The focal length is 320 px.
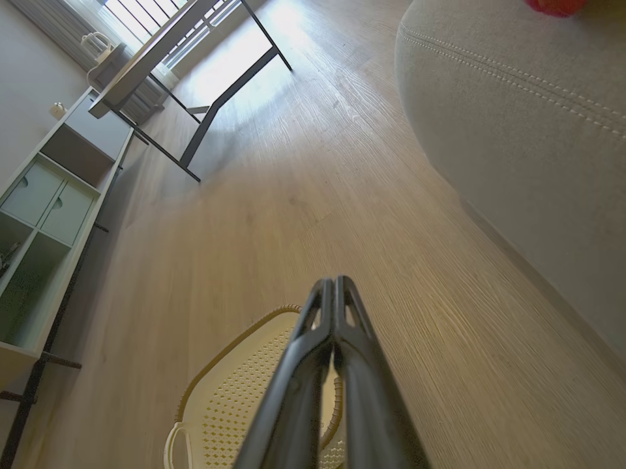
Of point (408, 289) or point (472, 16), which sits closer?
point (472, 16)

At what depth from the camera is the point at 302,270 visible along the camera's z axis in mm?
789

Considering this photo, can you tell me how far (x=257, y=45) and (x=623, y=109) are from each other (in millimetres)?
2564

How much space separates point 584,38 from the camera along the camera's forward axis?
0.20m

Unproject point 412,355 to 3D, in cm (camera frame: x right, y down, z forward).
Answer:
(16.2, 19.8, 51.8)

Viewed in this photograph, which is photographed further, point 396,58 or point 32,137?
point 32,137

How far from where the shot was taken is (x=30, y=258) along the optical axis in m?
1.48

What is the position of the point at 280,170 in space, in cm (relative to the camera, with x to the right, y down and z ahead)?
(-11.0, -22.2, 112.1)

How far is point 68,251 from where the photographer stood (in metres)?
1.49

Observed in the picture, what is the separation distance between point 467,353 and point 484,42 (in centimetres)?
40.9

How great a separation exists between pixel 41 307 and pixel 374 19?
1.80 metres

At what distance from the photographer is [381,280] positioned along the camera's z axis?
63.1cm

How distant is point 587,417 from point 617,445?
36 millimetres

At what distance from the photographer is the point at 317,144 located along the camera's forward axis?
1071mm

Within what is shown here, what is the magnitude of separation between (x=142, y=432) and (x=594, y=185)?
1037mm

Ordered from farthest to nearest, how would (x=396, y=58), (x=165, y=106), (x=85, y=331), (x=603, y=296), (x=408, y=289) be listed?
1. (x=165, y=106)
2. (x=85, y=331)
3. (x=408, y=289)
4. (x=396, y=58)
5. (x=603, y=296)

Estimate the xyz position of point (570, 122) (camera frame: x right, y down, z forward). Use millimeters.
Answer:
(173, -76, 204)

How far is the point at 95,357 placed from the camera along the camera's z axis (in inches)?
48.02

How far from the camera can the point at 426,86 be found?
1.181 ft

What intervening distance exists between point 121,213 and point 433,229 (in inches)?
78.04

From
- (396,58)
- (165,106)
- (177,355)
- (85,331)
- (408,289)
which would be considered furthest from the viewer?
(165,106)

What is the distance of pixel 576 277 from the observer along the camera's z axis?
0.27 metres

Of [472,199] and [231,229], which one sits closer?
[472,199]
